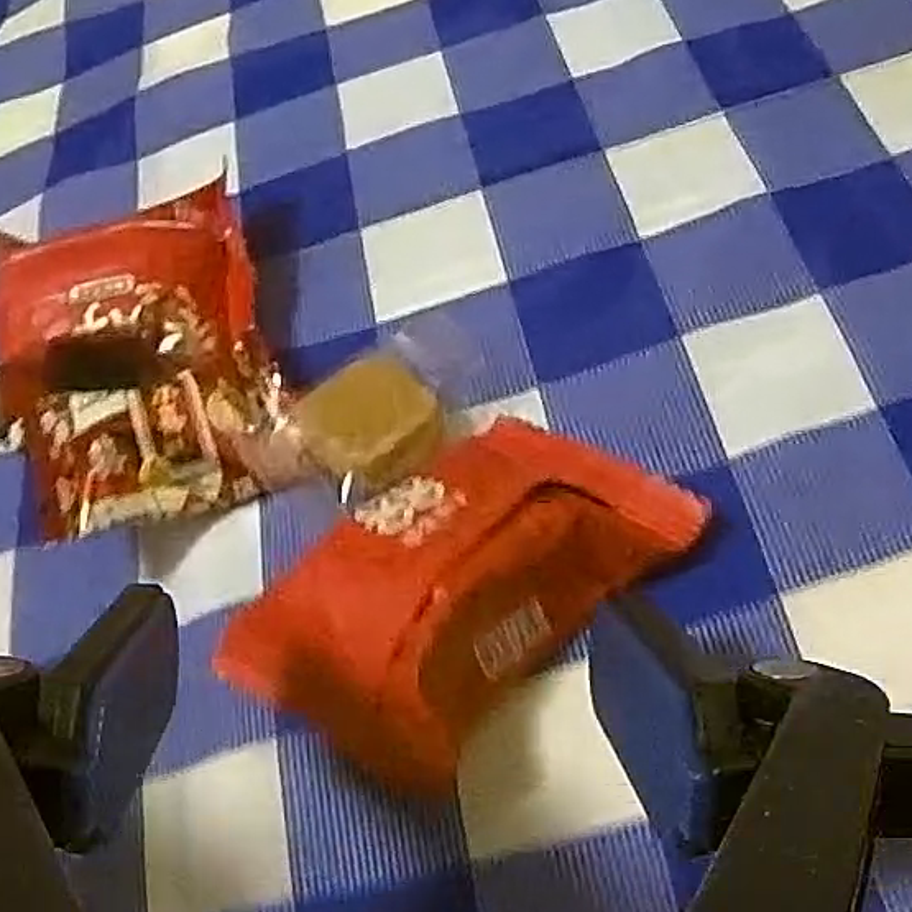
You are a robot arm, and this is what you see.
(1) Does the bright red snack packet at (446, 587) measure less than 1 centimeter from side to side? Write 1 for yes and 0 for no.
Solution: 0
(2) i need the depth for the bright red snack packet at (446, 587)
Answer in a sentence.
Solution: The camera sees the bright red snack packet at (446, 587) at a depth of 17.3 centimeters.
